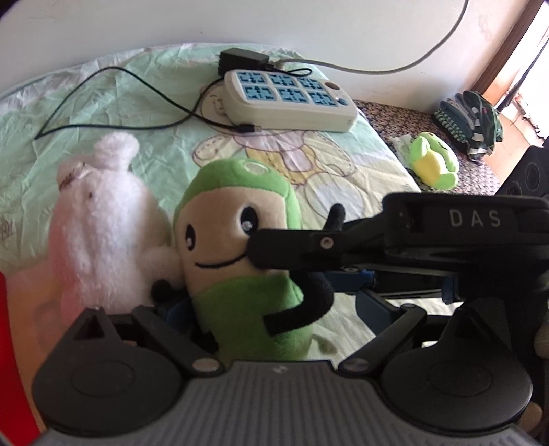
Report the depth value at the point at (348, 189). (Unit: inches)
10.1 in
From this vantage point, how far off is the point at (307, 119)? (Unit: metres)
0.276 m
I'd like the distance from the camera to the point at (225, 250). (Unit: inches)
4.5 in
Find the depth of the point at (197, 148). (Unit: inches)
9.1 in
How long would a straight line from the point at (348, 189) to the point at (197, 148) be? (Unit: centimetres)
15.9 cm
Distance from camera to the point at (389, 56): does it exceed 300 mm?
yep
